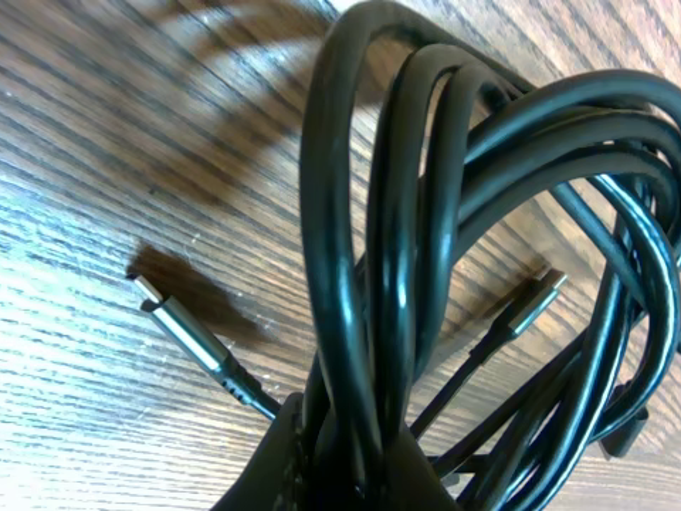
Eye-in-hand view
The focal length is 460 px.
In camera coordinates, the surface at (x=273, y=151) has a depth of 0.10 m.
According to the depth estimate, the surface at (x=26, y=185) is 0.09 m from the camera.
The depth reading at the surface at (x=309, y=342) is 0.14 m.
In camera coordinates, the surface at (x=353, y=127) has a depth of 0.11 m.
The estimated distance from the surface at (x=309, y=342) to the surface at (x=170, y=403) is 0.04 m.
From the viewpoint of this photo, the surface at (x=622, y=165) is 0.10 m away.
